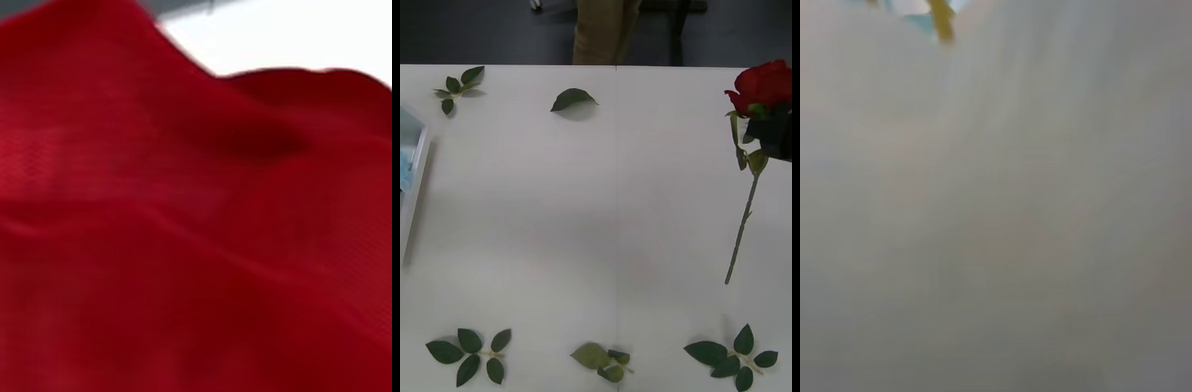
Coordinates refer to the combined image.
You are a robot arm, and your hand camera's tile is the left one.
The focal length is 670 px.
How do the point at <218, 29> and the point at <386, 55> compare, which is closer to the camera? the point at <386, 55>
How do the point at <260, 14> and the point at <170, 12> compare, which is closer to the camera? the point at <260, 14>
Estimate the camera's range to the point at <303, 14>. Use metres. around 0.458 m
